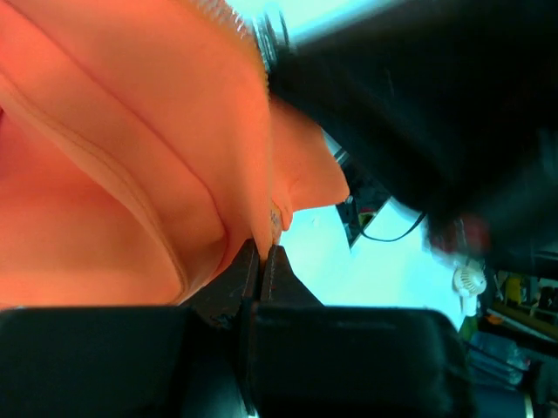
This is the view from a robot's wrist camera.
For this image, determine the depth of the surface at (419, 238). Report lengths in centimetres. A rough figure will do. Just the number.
63
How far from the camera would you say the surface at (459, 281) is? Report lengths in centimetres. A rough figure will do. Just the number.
75
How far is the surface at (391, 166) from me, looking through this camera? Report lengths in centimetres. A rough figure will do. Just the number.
12
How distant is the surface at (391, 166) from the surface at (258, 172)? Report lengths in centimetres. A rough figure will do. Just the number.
5
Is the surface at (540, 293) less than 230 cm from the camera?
No
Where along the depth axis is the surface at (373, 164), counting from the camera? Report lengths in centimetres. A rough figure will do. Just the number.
12
